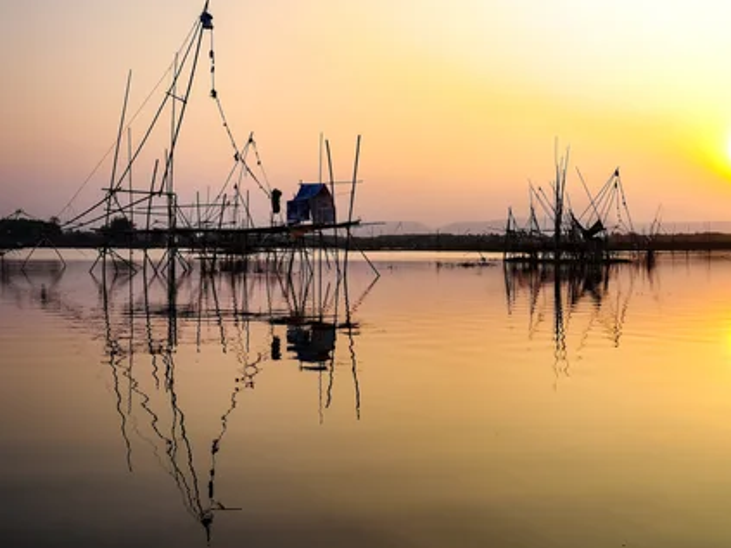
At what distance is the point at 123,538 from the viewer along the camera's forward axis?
5769 millimetres

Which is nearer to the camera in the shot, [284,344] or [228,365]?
[228,365]

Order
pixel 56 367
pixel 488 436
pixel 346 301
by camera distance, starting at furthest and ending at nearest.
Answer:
1. pixel 346 301
2. pixel 56 367
3. pixel 488 436

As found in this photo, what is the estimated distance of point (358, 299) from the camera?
94.3 ft

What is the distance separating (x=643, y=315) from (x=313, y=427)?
50.3 feet

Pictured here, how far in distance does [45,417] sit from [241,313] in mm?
13401

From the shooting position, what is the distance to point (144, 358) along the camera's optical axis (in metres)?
14.3

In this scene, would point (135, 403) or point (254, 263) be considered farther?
point (254, 263)

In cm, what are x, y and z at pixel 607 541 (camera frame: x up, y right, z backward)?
(-174, 157, -567)

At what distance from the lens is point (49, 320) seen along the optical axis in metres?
20.8

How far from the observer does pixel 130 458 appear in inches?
309

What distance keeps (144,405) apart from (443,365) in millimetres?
4990

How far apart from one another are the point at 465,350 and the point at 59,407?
24.5ft

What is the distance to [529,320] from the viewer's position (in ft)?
68.8

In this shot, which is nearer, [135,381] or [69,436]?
[69,436]

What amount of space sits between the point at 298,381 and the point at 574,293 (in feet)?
70.9

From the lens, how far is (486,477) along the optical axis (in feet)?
23.5

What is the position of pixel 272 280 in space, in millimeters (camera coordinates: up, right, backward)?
(-333, -4493, -42296)

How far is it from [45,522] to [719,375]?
964 centimetres

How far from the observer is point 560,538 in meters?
5.75

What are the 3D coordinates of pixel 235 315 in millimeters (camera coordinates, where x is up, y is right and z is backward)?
(-1060, -3310, -22475)

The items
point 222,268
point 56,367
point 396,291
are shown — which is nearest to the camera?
point 56,367

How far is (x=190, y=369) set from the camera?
13092 millimetres
